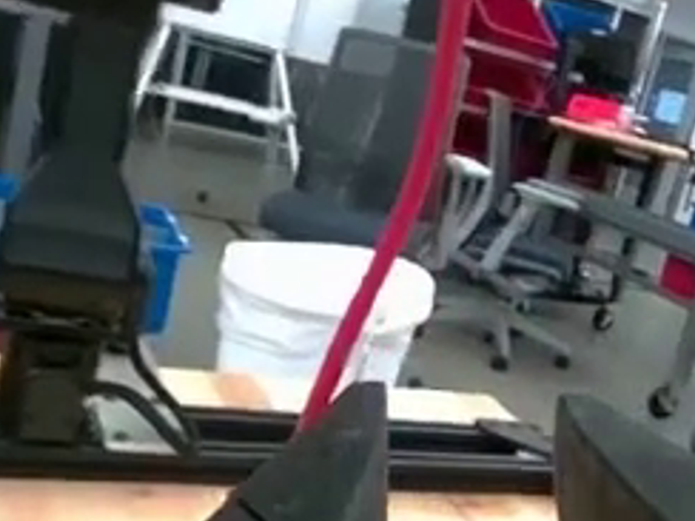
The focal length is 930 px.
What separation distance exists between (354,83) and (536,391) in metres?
1.250

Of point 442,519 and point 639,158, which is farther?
point 639,158

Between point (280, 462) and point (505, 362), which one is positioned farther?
point (505, 362)

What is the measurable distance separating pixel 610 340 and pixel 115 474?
3.705 m

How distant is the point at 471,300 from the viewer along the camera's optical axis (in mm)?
3871

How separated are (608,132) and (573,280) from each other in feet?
2.168

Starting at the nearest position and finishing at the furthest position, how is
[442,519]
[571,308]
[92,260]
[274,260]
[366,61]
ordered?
[92,260] → [442,519] → [274,260] → [366,61] → [571,308]

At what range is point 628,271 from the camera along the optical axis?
3791mm

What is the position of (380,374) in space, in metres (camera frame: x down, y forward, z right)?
(0.227, 1.833, 0.068)

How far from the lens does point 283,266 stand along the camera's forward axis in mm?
1713

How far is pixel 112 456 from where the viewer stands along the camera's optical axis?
530 millimetres

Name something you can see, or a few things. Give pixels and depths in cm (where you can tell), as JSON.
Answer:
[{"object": "white bucket", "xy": [303, 325], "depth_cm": 166.0}, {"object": "red cable", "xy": [445, 72]}]

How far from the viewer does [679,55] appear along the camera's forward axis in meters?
4.500

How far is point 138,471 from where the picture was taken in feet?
1.767

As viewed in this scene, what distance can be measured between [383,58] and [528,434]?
2387 mm

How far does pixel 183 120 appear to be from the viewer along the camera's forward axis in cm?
449.3

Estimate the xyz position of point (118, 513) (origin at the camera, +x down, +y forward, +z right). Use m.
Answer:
(0.138, 0.504, -0.124)

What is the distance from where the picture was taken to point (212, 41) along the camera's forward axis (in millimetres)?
4430
